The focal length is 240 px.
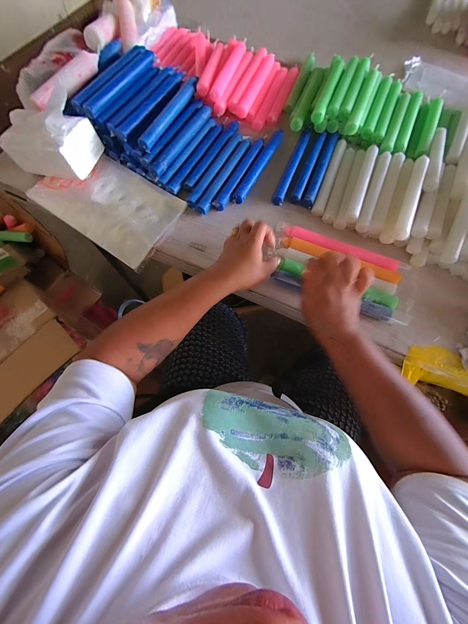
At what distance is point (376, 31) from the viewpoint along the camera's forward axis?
0.685 meters

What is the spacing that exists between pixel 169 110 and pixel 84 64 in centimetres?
17.2

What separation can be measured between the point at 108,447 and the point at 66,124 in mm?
494

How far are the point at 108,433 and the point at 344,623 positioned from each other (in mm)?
218

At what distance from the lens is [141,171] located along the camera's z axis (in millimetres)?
455

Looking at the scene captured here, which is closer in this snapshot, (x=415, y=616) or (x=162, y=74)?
(x=415, y=616)

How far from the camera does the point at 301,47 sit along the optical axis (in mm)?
669

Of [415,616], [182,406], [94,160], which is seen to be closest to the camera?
[415,616]

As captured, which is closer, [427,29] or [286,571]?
[286,571]

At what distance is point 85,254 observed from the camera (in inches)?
47.83

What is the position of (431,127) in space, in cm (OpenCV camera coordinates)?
(40.7, -38.0, 49.7)

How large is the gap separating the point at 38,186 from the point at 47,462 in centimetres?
46.7

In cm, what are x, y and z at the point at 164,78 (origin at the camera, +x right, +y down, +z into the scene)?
(-13.9, -46.7, 48.3)

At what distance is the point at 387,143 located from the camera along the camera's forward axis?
479 millimetres

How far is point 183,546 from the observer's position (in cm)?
16.1

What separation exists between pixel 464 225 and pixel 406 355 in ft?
0.767

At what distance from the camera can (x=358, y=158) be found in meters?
0.491

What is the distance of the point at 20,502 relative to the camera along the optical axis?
16.2 centimetres

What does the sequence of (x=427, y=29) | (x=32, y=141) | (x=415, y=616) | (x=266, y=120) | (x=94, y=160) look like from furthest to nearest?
(x=427, y=29) → (x=266, y=120) → (x=94, y=160) → (x=32, y=141) → (x=415, y=616)

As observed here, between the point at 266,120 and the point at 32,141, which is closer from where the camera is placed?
the point at 32,141

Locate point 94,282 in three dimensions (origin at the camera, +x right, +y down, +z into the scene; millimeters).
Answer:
(-691, -146, 1194)

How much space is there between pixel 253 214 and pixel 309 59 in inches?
18.58

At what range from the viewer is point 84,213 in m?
0.436
